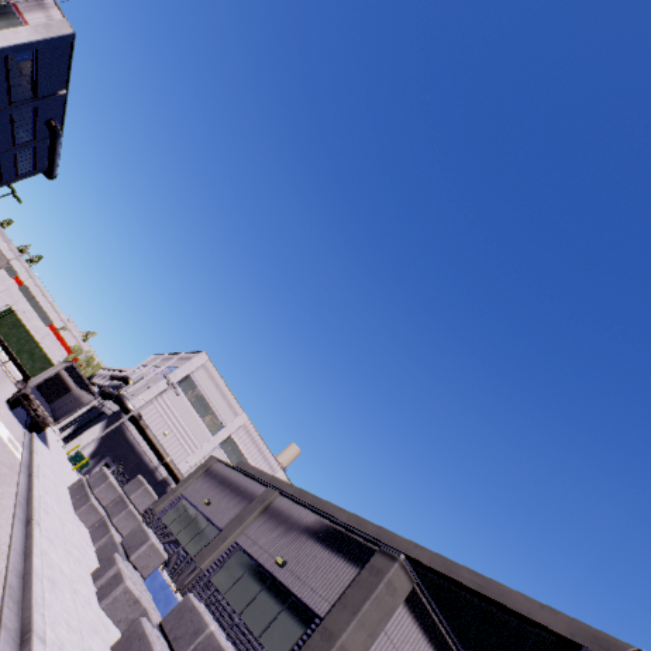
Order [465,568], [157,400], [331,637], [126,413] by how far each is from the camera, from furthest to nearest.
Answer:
[157,400]
[126,413]
[465,568]
[331,637]

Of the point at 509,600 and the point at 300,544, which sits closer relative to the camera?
the point at 300,544

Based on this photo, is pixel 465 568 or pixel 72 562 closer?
pixel 72 562

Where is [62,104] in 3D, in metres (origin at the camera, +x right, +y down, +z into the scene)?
(-22.17, -18.78, 37.48)

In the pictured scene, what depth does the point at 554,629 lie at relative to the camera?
16965 mm

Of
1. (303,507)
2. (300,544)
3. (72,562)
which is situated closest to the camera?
(72,562)

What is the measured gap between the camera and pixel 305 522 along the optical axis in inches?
693

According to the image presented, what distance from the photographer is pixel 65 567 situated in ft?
40.1

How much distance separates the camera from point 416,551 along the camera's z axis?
23.4m

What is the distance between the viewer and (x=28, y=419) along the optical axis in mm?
33192

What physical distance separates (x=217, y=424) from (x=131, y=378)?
686 inches

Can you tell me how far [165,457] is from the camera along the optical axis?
147 ft

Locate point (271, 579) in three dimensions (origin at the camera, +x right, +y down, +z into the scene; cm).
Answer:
(-180, 852, 1602)

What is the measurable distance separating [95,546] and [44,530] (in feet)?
23.1

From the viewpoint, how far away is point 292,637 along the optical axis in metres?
13.5

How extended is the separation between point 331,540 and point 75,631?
27.5 feet

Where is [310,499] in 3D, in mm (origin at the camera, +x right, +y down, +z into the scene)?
(-957, 11862, 32208)

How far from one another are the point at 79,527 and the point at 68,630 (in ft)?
36.8

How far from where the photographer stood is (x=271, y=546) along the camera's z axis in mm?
17448

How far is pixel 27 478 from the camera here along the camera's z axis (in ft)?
56.4

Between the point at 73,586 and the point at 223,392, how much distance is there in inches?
1505

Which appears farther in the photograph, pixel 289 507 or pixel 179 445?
pixel 179 445

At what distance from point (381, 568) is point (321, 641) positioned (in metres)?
2.35
